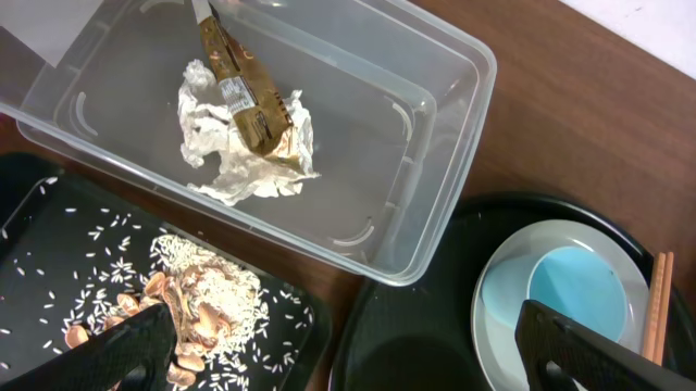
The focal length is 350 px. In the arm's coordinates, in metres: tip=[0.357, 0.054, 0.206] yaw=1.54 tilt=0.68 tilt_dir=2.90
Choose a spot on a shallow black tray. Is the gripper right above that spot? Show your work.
Shallow black tray: pixel (407, 351)
Where the gripper would land: (305, 286)
Gap right in the image ~ 0.090 m
Gap up in the image ~ -0.055 m
Image right, in the arm's axes = (cos(yaw), sin(yaw)) = (cos(1.54), sin(1.54)) = (0.031, 1.000)
Image up, in the arm's axes = (-sin(yaw), cos(yaw)) = (-1.000, 0.031)
Move = gap right * image right + gap up * image up = 0.090 * (0.031, 1.000) + (-0.055) * (-1.000, 0.031) = (0.058, 0.088) m
Target = tip + move = (0.357, 0.054) + (0.058, 0.088) = (0.415, 0.142) m
Distance to move = sqrt(0.058**2 + 0.088**2) = 0.105 m
Lined up (within 0.02 m)? 0.105 >= 0.02, so no
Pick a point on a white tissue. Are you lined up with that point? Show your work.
White tissue: pixel (252, 175)
Where the gripper would land: (305, 286)
Gap right in the image ~ -0.045 m
Gap up in the image ~ 0.082 m
Image right, in the arm's axes = (cos(yaw), sin(yaw)) = (cos(1.54), sin(1.54)) = (0.031, 1.000)
Image up, in the arm's axes = (-sin(yaw), cos(yaw)) = (-1.000, 0.031)
Move = gap right * image right + gap up * image up = -0.045 * (0.031, 1.000) + 0.082 * (-1.000, 0.031) = (-0.083, -0.042) m
Target = tip + move = (0.357, 0.054) + (-0.083, -0.042) = (0.274, 0.012) m
Distance to move = sqrt((-0.083)**2 + (-0.042)**2) = 0.093 m
Lined up (within 0.02 m)? 0.093 >= 0.02, so no
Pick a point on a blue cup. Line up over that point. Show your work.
Blue cup: pixel (567, 278)
Where the gripper would land: (305, 286)
Gap right in the image ~ 0.206 m
Gap up in the image ~ 0.008 m
Image right, in the arm's axes = (cos(yaw), sin(yaw)) = (cos(1.54), sin(1.54)) = (0.031, 1.000)
Image up, in the arm's axes = (-sin(yaw), cos(yaw)) = (-1.000, 0.031)
Move = gap right * image right + gap up * image up = 0.206 * (0.031, 1.000) + 0.008 * (-1.000, 0.031) = (-0.002, 0.206) m
Target = tip + move = (0.357, 0.054) + (-0.002, 0.206) = (0.355, 0.260) m
Distance to move = sqrt((-0.002)**2 + 0.206**2) = 0.206 m
Lined up before the move (within 0.02 m)? 0.206 >= 0.02, so no
